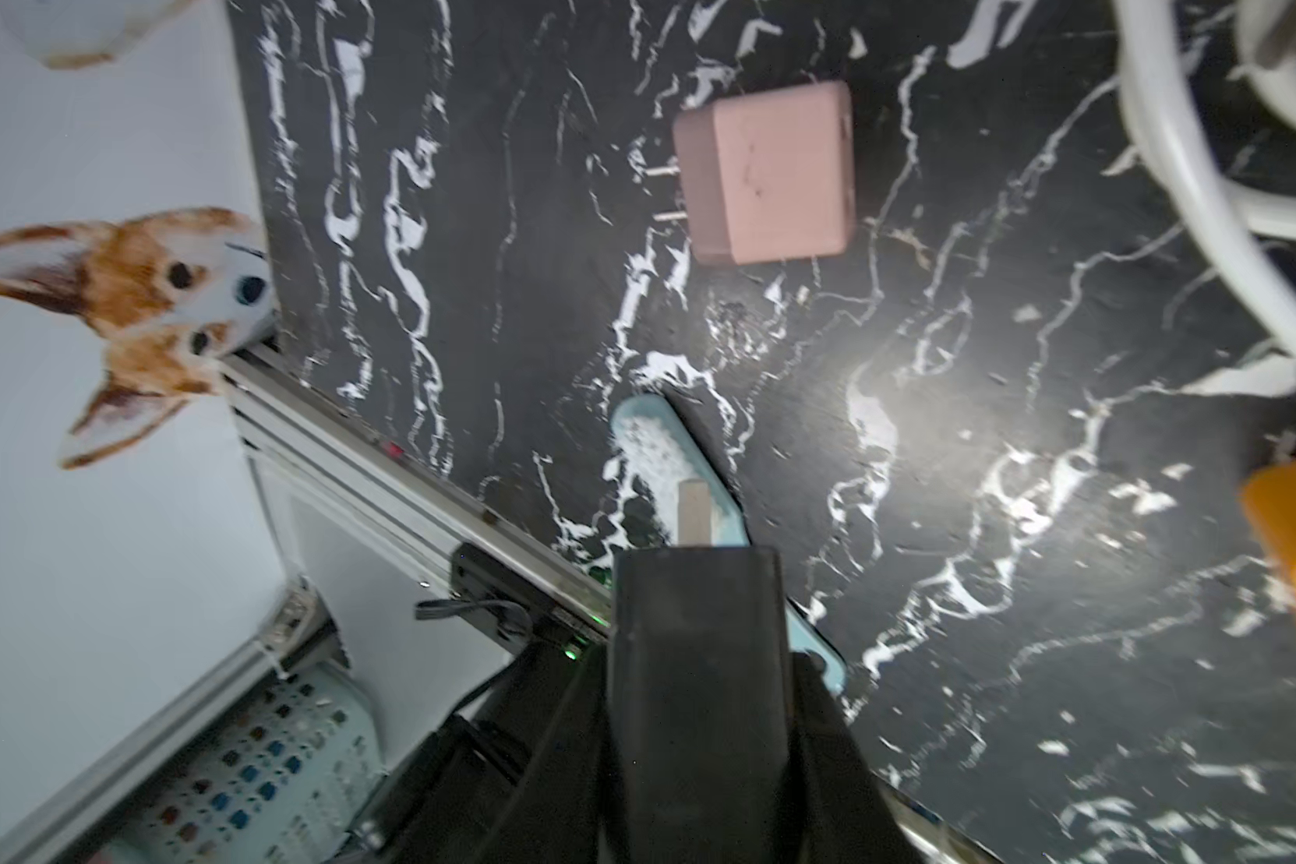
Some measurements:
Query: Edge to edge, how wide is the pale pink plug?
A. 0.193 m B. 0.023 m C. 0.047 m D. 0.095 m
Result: C.
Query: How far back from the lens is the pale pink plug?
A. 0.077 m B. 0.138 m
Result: B.
